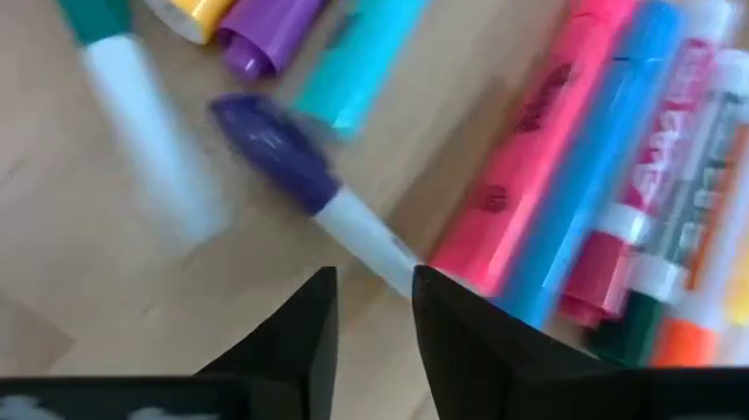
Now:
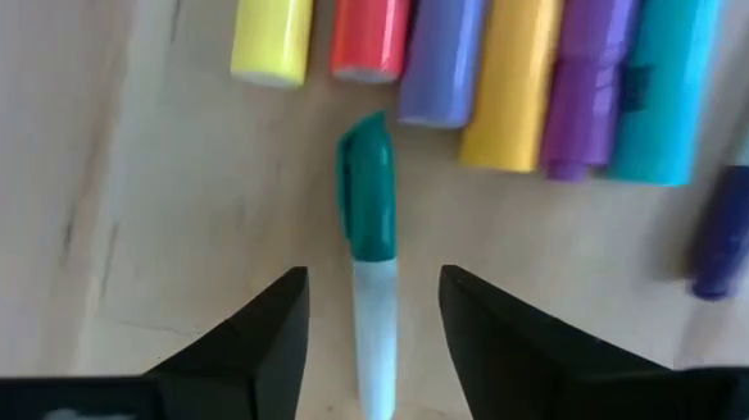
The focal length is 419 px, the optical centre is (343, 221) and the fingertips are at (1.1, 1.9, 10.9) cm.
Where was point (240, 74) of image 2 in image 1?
out of view
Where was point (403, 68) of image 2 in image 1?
out of view
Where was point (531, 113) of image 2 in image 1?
out of view
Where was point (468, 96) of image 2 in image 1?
out of view
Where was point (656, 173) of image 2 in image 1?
[326, 107]
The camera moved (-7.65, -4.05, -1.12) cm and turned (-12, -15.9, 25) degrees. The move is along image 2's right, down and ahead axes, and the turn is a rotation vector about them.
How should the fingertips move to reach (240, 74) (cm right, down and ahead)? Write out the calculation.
Match in image 1: out of view, so can't triangulate
Depth by eye ≈ 10.5 cm
Right of the camera = (x - centre x) × depth / focal length = (240 - 343) × 10.5 / 419 = -2.6 cm
Down from the camera = (y - centre y) × depth / focal length = (74 - 221) × 10.5 / 419 = -3.7 cm
From the fingertips = (right, down, depth) - fingertips = (-2.6, -3.7, 10.5) - (1.1, 1.9, 10.9) = (-3.7, -5.6, -0.4) cm
Between the fingers? no
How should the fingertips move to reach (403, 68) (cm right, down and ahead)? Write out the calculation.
Match in image 1: out of view, so can't triangulate
Depth by eye ≈ 10.3 cm
Right of the camera = (x - centre x) × depth / focal length = (403 - 343) × 10.3 / 419 = 1.5 cm
Down from the camera = (y - centre y) × depth / focal length = (68 - 221) × 10.3 / 419 = -3.8 cm
From the fingertips = (right, down, depth) - fingertips = (1.5, -3.8, 10.3) - (1.1, 1.9, 10.9) = (0.4, -5.7, -0.6) cm
Between the fingers? no
